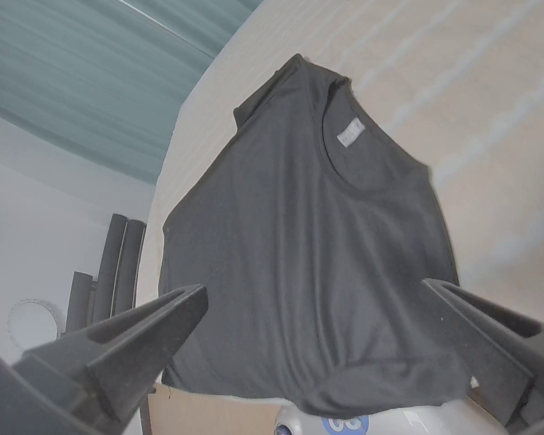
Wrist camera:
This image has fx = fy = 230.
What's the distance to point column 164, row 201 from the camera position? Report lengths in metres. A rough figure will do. It's 0.86 metres away.
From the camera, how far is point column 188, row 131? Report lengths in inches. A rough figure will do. Approximately 36 inches.
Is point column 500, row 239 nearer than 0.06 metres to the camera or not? No.
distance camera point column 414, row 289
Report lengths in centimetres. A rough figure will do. It's 15 centimetres away.
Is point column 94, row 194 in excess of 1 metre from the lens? Yes.
